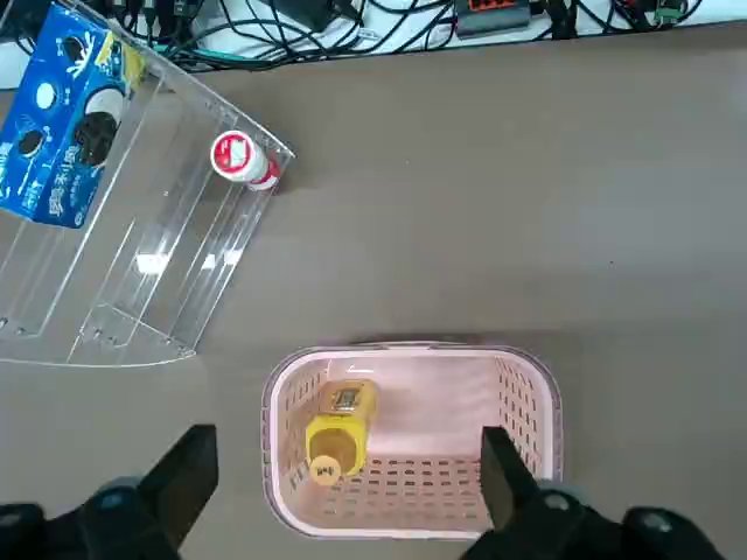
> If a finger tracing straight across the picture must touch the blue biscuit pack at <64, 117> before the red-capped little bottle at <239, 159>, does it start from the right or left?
left
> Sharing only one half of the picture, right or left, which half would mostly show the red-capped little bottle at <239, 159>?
left
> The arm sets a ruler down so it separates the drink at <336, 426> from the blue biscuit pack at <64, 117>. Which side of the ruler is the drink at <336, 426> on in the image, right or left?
right
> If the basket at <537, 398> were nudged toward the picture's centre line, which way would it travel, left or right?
left
